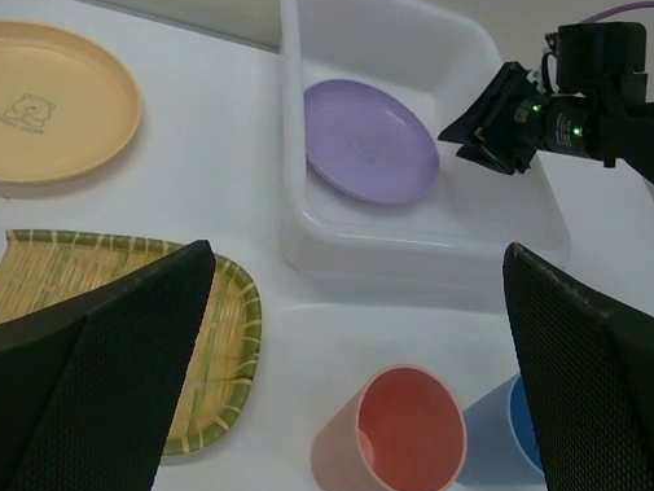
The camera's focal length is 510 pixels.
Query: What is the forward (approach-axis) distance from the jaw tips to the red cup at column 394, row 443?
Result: 24 mm.
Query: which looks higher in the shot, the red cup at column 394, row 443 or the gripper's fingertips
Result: The gripper's fingertips.
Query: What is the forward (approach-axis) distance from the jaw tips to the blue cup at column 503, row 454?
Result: 11 mm.
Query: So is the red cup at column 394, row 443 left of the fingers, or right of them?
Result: Right.
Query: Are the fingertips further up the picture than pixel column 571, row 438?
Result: Yes.
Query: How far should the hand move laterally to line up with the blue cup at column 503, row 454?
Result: Right: 105 mm.
